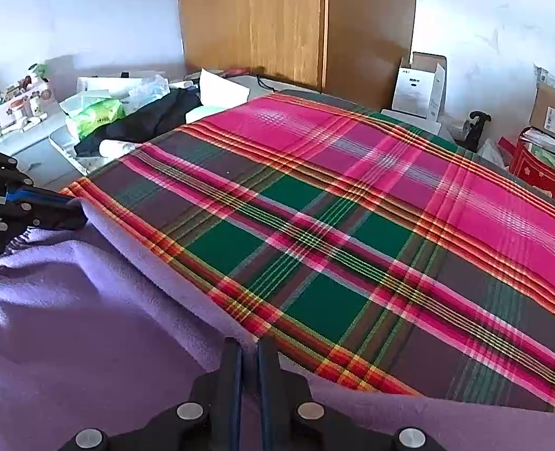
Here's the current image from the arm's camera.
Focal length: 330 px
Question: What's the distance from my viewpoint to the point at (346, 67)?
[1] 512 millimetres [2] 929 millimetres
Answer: 2

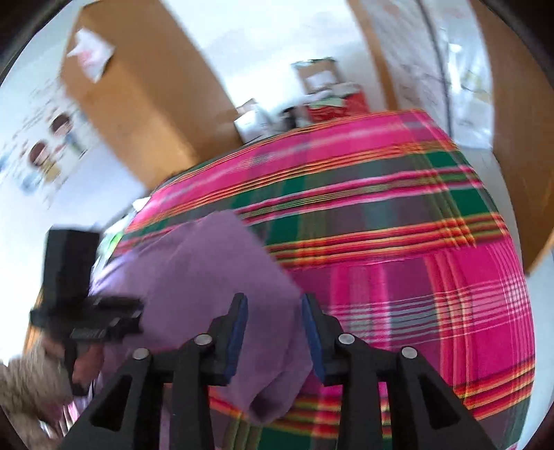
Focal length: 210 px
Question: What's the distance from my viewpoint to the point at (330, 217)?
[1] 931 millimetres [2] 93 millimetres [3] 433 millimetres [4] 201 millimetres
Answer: 4

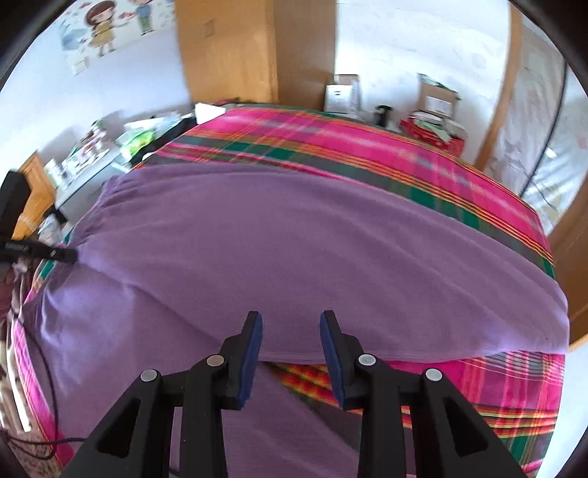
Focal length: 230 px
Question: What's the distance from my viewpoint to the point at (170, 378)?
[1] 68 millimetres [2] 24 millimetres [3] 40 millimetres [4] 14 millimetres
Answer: 1

